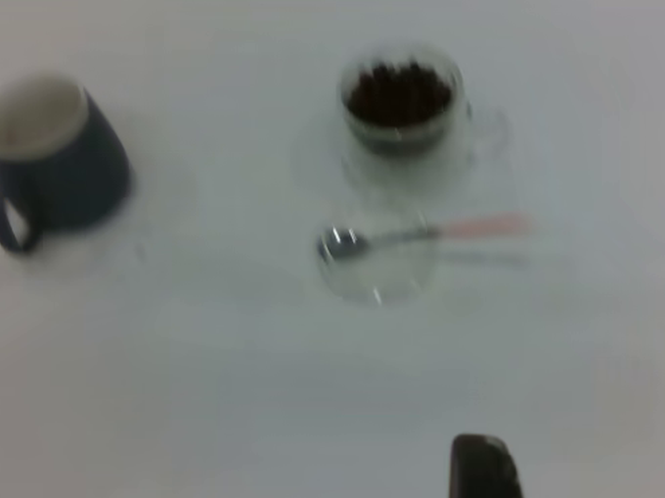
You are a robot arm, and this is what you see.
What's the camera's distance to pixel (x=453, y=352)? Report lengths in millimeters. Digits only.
531
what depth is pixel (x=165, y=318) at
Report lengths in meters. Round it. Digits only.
0.57
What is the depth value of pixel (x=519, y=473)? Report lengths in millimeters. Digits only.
483
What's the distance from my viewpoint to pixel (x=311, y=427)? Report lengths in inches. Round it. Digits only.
20
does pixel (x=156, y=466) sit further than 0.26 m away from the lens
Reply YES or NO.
YES
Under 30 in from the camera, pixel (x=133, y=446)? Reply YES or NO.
YES
